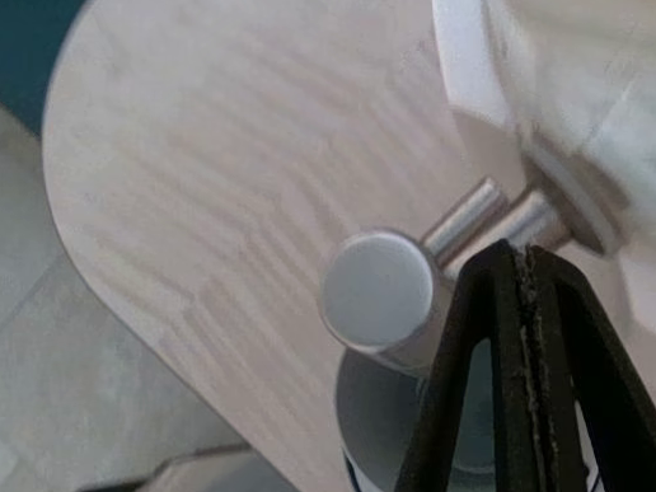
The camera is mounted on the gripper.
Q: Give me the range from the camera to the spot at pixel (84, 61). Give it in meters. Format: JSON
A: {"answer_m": 0.532}
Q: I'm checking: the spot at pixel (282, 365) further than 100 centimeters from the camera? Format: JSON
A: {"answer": false}
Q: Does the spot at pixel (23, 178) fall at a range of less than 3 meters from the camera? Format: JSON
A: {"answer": true}
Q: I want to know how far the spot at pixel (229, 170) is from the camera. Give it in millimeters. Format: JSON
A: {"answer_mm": 483}
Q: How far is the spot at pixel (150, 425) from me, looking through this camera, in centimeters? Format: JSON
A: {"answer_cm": 128.5}
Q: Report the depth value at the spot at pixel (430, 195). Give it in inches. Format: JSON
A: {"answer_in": 17.3}
